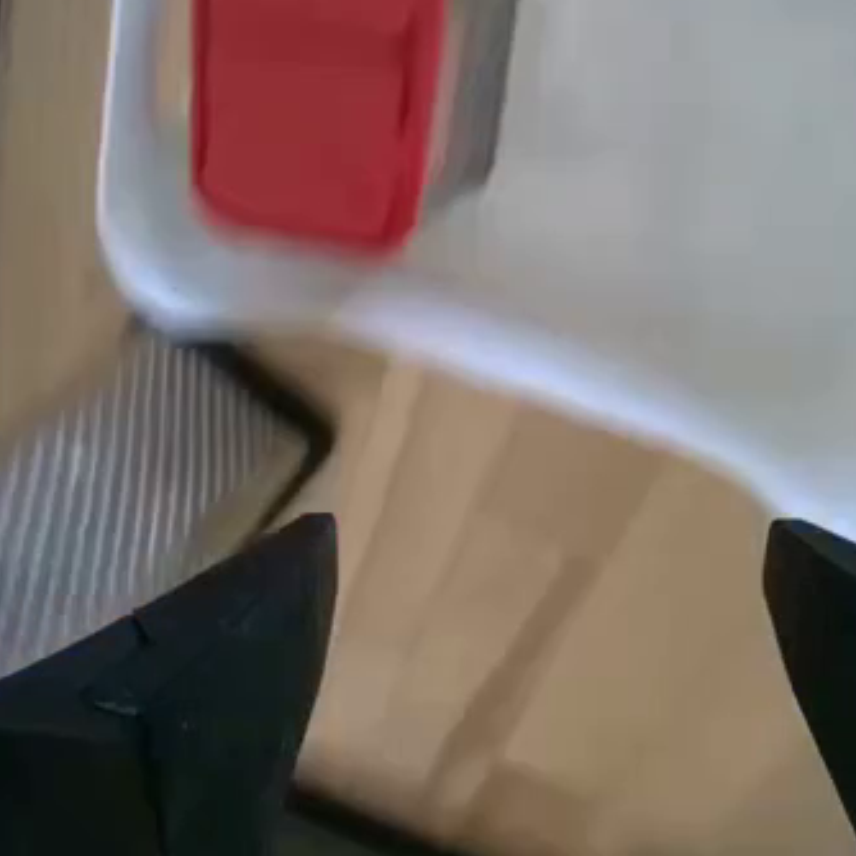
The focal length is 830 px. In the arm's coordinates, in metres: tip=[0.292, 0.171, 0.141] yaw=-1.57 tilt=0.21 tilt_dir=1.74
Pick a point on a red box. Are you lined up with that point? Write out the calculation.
Red box: pixel (316, 80)
Going straight down, the gripper lands at: (609, 288)
Offset right in the picture ~ -0.052 m
Offset up in the picture ~ 0.058 m
Picture right, in the arm's axes = (cos(yaw), sin(yaw)) = (cos(-1.57), sin(-1.57)) = (0.001, -1.000)
Picture up, in the arm's axes = (-sin(yaw), cos(yaw)) = (1.000, 0.001)
Move = offset right * picture right + offset up * picture up = -0.052 * (0.001, -1.000) + 0.058 * (1.000, 0.001) = (0.058, 0.052) m
Goal = tip + move = (0.292, 0.171) + (0.058, 0.052) = (0.350, 0.223) m
Length of the move = sqrt(0.058**2 + 0.052**2) = 0.078 m
Lined up (within 0.02 m)? 0.078 >= 0.02, so no
